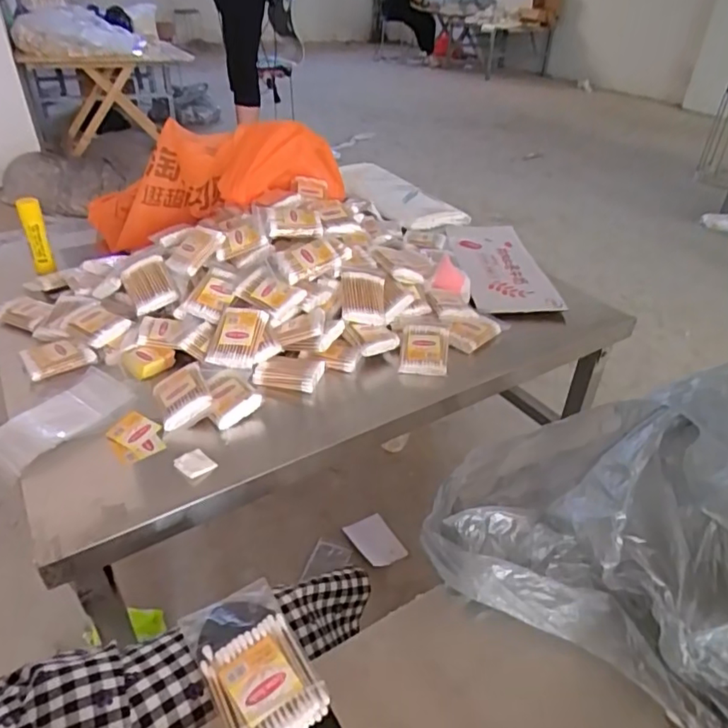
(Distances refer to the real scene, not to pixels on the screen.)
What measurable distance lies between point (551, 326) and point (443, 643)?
52.8cm

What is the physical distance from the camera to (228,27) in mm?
2234

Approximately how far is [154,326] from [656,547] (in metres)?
0.597

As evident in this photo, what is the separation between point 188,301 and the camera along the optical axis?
692 mm

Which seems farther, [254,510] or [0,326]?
[254,510]

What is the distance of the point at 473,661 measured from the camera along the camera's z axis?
39.2 centimetres

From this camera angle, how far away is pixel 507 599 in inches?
15.82

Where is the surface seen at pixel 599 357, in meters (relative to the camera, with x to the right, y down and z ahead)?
(0.352, -0.010, 0.840)

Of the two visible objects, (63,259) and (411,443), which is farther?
(411,443)

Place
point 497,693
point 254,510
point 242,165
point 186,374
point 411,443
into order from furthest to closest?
1. point 411,443
2. point 254,510
3. point 242,165
4. point 186,374
5. point 497,693

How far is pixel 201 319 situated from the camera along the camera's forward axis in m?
0.698

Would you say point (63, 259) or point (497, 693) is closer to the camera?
point (497, 693)

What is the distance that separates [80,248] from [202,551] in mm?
586

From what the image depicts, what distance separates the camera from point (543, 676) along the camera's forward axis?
15.03 inches

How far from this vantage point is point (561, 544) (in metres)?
0.431

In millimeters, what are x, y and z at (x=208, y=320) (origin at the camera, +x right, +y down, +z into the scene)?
(-192, -54, 693)

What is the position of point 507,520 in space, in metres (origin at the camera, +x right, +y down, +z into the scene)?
(0.115, 0.125, 0.449)

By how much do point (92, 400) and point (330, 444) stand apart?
26.3cm

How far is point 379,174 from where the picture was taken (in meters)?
1.246

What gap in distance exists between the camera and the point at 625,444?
0.440 m

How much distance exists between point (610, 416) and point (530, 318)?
0.321 meters

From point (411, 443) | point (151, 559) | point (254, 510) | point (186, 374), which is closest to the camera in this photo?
point (186, 374)

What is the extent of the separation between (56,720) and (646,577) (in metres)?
0.380
